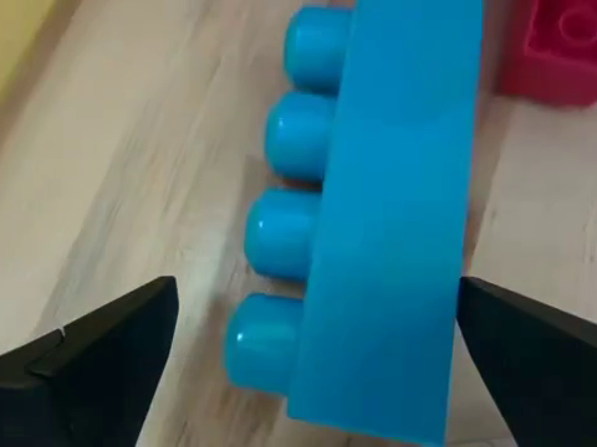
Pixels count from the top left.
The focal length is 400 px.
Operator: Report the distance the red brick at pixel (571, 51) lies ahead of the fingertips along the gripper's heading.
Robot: About 1.5 inches
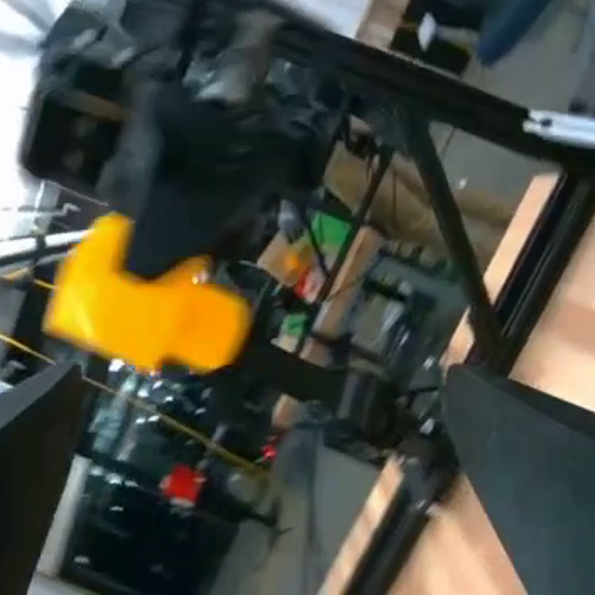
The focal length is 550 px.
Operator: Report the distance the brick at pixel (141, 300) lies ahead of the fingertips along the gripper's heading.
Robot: About 2.5 inches
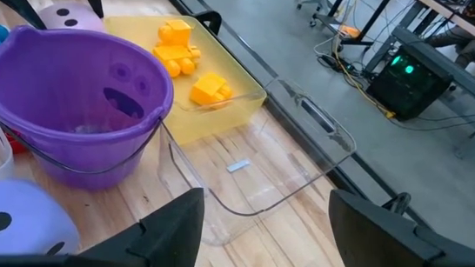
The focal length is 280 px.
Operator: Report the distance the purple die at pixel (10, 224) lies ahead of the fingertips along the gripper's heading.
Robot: About 3.7 inches
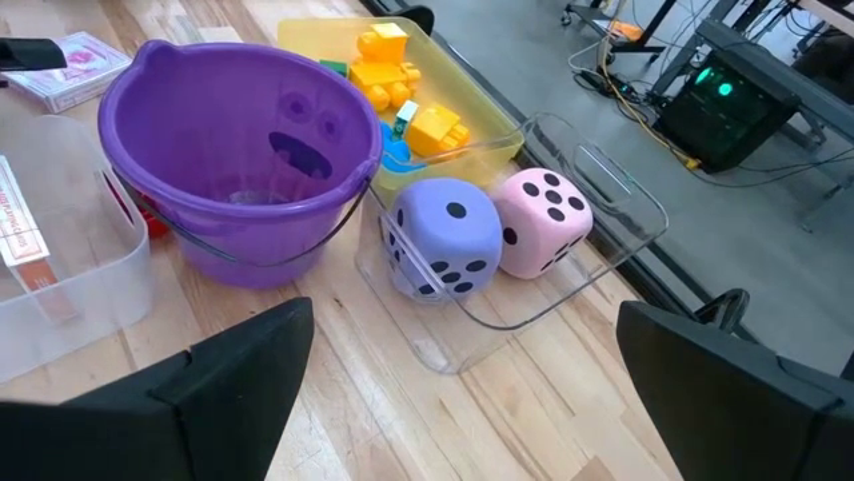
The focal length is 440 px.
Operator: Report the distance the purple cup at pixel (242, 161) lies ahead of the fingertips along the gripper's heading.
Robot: About 10.9 inches
